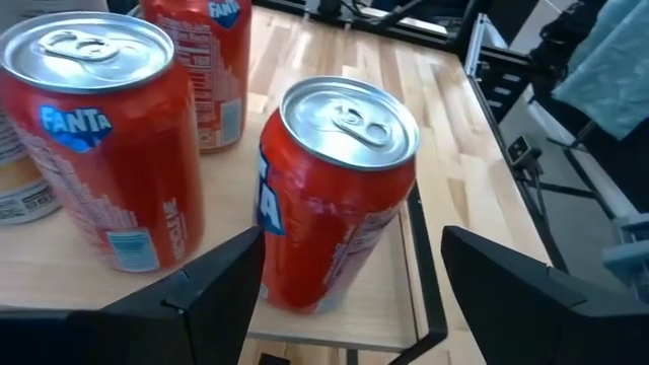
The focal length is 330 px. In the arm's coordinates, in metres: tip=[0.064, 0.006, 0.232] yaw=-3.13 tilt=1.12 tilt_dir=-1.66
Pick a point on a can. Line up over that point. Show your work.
Can: at (335, 193)
Going straight down, the gripper lands at: (308, 344)
Offset right in the image ≈ -0.008 m, after correcting for the viewing angle (in raw pixels, the point is right of the landing spot)
Offset up in the image ≈ 0.015 m
Image right, in the arm's axes = (cos(yaw), sin(yaw)) = (cos(-3.13), sin(-3.13)) = (-1.000, -0.012)
Image up, in the arm's axes = (-sin(yaw), cos(yaw)) = (0.012, -1.000)
Move = offset right × image right + offset up × image up = -0.008 × (-1.000, -0.012) + 0.015 × (0.012, -1.000) = (0.008, -0.015) m
Target = tip + move = (0.064, 0.006) + (0.008, -0.015) = (0.072, -0.009) m
Length of the move = √(0.008² + (-0.015)²) = 0.017 m
Already lined up (within 0.02 m)? 0.017 < 0.02, so yes
